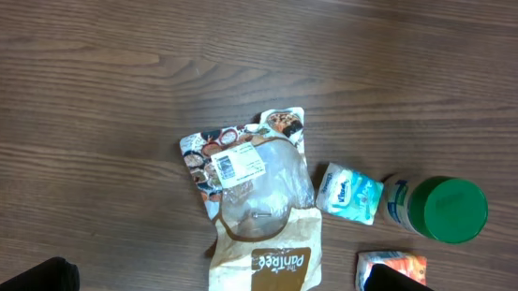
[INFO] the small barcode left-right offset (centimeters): right: 0.9
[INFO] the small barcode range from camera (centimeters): 31.5
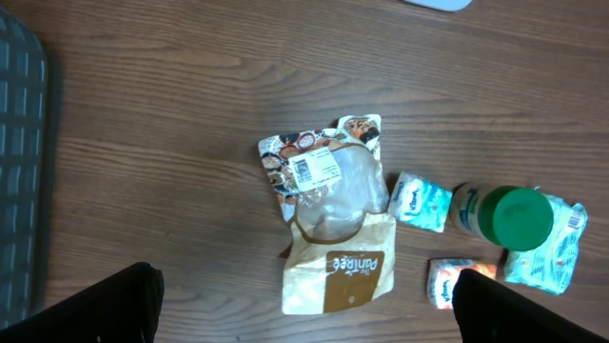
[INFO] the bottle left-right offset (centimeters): right: 20.1
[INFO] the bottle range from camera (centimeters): 30.9
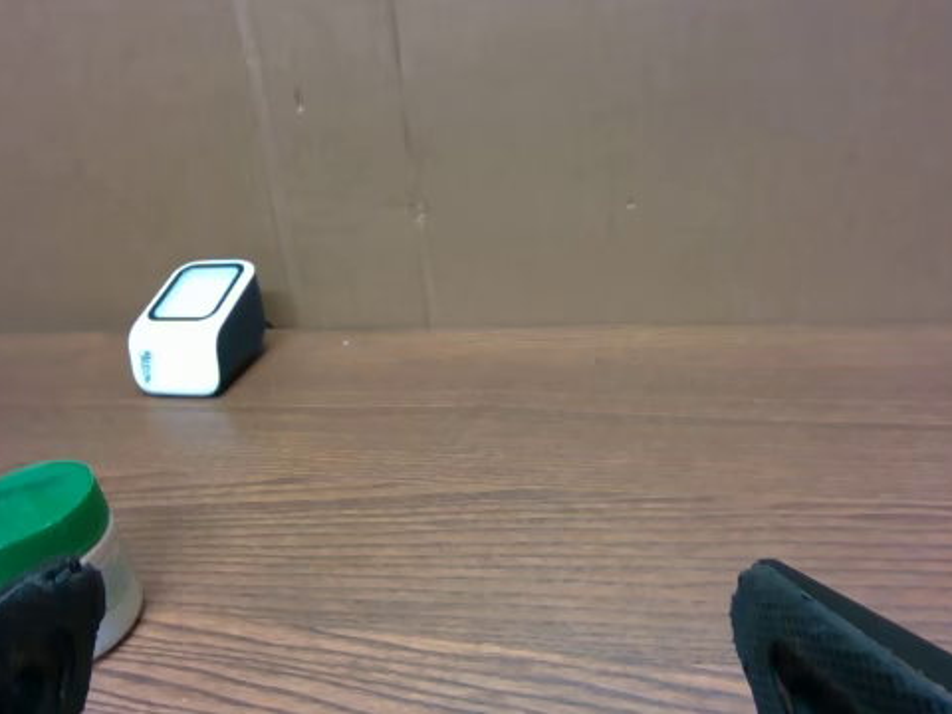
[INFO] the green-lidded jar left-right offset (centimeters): left: 18.4
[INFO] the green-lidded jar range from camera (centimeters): 29.4
